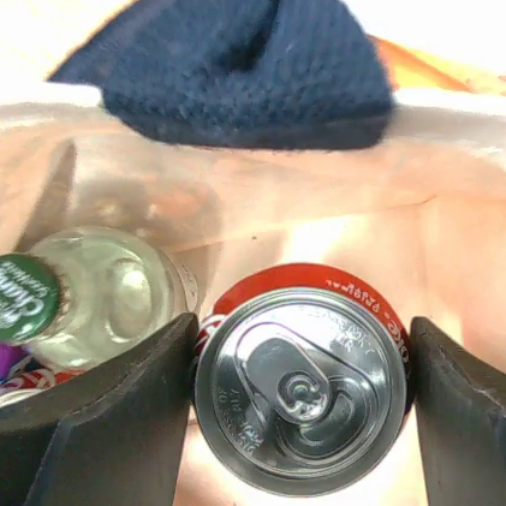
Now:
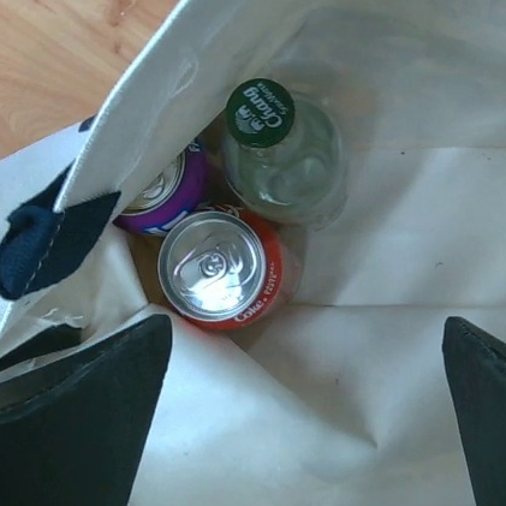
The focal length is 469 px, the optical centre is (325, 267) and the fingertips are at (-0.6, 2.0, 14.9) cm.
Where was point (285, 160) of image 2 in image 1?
[83, 321]
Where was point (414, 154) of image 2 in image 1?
[266, 237]
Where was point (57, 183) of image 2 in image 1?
out of view
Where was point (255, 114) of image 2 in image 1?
[6, 303]
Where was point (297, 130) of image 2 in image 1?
[80, 295]
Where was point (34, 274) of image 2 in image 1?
out of view
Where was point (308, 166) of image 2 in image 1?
[121, 302]
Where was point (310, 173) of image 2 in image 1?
[128, 305]
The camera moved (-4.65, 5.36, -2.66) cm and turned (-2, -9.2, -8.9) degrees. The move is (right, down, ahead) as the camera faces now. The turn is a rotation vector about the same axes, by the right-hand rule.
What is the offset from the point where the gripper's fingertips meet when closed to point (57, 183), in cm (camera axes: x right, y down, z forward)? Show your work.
Same point in image 1: out of view, so can't triangulate
Depth by eye ≈ 14.9 cm
Right of the camera = (x - centre x) * depth / focal length = (57 - 325) * 14.9 / 469 = -8.5 cm
Down from the camera = (y - centre y) * depth / focal length = (183 - 267) * 14.9 / 469 = -2.7 cm
From the fingertips = (right, down, depth) - fingertips = (-8.5, -2.7, 14.9) - (-0.6, 2.0, 14.9) = (-7.9, -4.7, 0.0) cm
If I closed now, would that point be between the fingertips? no
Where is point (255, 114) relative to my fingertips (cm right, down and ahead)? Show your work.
Same point in image 1: (6, 303)
Lens distortion: small
Without the rotation = (6, 303) rotated by (2, 9.2, 8.9) degrees = (106, 244)
Disparity in x = 106 - 255 = -149 px
Pixels from centre = 106 - 325 = -219 px
Depth = (focal length * move right - pixels from centre * move ahead) / disparity = (469 * (-4.65) - (-219) * (-2.66)) / (-149) = (-2180.85 - 582.54) / (-149) = -2763.39 / (-149) = 18.5 cm
Right of the camera = (x - centre x) * depth / focal length = (255 - 325) * 18.5 / 469 = -2.8 cm
Down from the camera = (y - centre y) * depth / focal length = (114 - 267) * 18.5 / 469 = -6.0 cm
From the fingertips = (right, down, depth) - fingertips = (-2.8, -6.0, 18.5) - (-0.6, 2.0, 14.9) = (-2.2, -8.0, 3.6) cm
If I closed now, would that point be between the fingertips? no
